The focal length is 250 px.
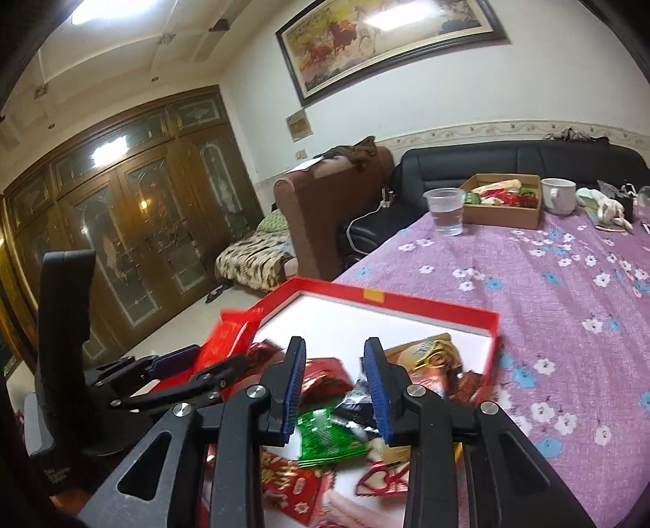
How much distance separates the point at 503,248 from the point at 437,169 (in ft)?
4.31

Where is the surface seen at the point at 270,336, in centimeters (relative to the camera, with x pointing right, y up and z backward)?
(-7.2, -6.8, -28.7)

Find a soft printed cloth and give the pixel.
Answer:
(569, 284)

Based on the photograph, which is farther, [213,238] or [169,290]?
[213,238]

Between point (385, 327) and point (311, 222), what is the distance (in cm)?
115.7

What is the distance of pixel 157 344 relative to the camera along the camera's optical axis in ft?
6.74

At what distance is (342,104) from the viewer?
1.78 metres

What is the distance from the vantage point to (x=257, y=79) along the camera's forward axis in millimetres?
2141

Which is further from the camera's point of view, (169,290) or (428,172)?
(169,290)

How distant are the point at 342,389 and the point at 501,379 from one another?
5.09 inches

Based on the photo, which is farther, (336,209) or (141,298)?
(141,298)

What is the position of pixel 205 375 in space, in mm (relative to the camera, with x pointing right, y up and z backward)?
(-77, -58, -131)

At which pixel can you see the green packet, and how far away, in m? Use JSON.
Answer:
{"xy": [329, 441], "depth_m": 0.137}

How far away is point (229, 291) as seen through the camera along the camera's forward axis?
2661mm

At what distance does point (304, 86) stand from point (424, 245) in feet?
7.75

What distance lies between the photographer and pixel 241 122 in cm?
272.9

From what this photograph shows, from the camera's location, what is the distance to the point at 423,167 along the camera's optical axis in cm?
144.0

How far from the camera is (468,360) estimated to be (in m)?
0.18

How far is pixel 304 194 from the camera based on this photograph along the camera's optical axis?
126.2 centimetres
